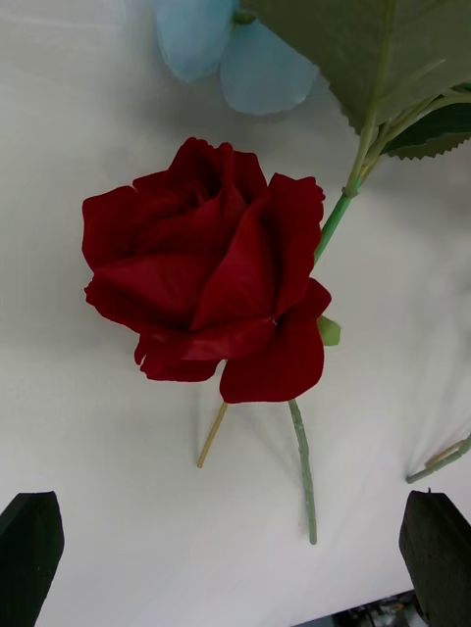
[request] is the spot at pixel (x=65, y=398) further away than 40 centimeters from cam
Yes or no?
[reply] No
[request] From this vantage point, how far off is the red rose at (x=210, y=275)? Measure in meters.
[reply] 0.104
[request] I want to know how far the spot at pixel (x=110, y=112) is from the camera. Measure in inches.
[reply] 5.4
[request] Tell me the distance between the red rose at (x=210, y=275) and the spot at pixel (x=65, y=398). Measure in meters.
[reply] 0.118
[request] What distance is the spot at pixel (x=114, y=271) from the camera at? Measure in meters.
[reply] 0.104
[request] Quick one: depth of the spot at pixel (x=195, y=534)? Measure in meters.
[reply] 0.261
